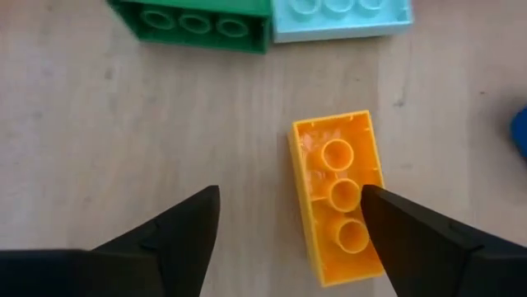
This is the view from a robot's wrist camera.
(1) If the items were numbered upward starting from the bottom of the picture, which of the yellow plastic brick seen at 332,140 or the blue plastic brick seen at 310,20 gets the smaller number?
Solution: The yellow plastic brick.
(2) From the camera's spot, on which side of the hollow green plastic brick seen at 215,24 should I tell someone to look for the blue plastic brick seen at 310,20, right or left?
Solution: Right.
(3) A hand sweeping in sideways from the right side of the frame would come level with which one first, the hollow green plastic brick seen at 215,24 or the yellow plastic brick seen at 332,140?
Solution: The yellow plastic brick.
